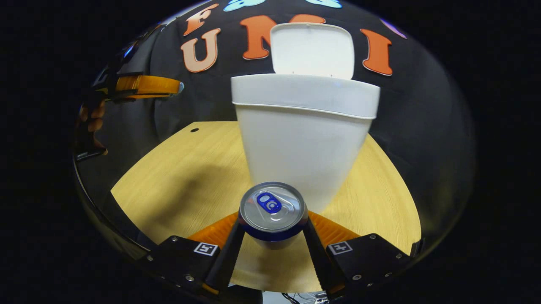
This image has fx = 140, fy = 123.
(1) Range to the bin at 302,139? A rough figure will do. Answer in a sentence.
Solution: The bin at 302,139 is at a depth of 18cm.
(2) Range to the pop can at 273,208? A rough figure will do. Answer in a sentence.
Solution: The pop can at 273,208 is at a depth of 11cm.
(3) Range to point 276,184? A rough figure will do. Answer in a sentence.
Solution: Point 276,184 is at a depth of 13cm.
(4) Range to point 369,159? A rough figure will do. Answer in a sentence.
Solution: Point 369,159 is at a depth of 42cm.
(5) Range to point 367,231? A rough figure will do. Answer in a sentence.
Solution: Point 367,231 is at a depth of 23cm.
